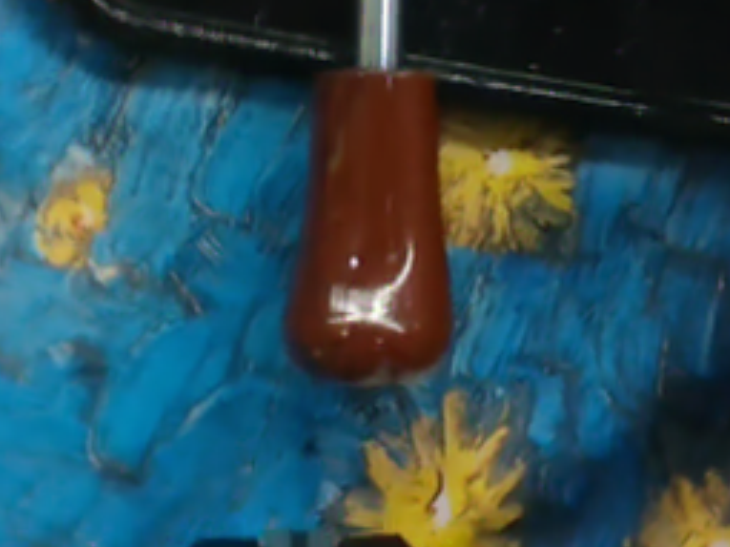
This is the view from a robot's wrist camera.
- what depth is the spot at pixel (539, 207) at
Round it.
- The camera is 34 centimetres from the spot at pixel (539, 207).
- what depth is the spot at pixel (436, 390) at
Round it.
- The camera is 34 centimetres from the spot at pixel (436, 390).
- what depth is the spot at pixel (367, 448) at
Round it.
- The camera is 33 centimetres from the spot at pixel (367, 448).
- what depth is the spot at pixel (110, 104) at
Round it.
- The camera is 34 centimetres from the spot at pixel (110, 104).
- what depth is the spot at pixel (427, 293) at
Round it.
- The camera is 30 centimetres from the spot at pixel (427, 293).
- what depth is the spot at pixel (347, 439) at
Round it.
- The camera is 33 centimetres from the spot at pixel (347, 439).
